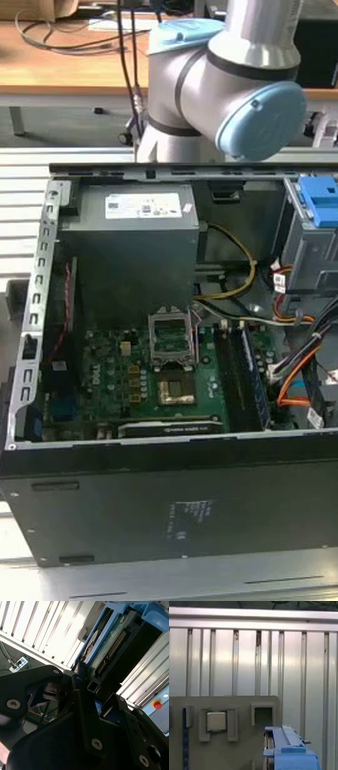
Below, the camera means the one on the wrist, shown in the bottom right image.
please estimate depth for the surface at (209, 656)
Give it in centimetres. 52.6 cm
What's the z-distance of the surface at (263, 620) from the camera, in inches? 20.8 in
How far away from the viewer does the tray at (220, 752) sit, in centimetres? 51.0 cm
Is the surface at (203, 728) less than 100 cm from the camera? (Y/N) Y
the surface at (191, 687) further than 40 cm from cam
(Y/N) Y
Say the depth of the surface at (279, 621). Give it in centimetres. 52.8 cm
